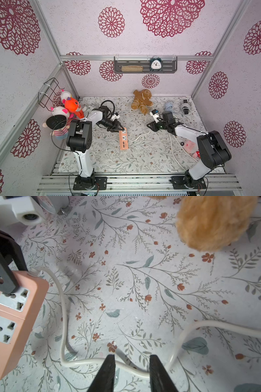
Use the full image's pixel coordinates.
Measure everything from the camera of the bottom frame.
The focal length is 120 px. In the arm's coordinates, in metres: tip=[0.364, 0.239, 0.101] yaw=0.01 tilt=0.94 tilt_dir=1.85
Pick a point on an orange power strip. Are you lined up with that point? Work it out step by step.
Orange power strip: at (4, 326)
Spot straight below the gripper: (152, 358)
Gap right in the image ≈ -0.191 m
Gap up in the image ≈ 0.036 m
Image right, in the arm's axes = (cos(yaw), sin(yaw)) = (cos(0.01), sin(0.01)) = (1.000, 0.010)
Image up, in the arm's axes = (-sin(yaw), cos(yaw)) = (-0.010, 1.000)
Move = gap right × image right + gap up × image up = -0.191 × (1.000, 0.010) + 0.036 × (-0.010, 1.000) = (-0.191, 0.034) m
Goal = tip + move = (0.364, 0.239) + (-0.191, 0.034) = (0.173, 0.273) m
Distance to move = √((-0.191)² + 0.034²) = 0.194 m
Lined up (within 0.02 m)? 0.194 ≥ 0.02, so no
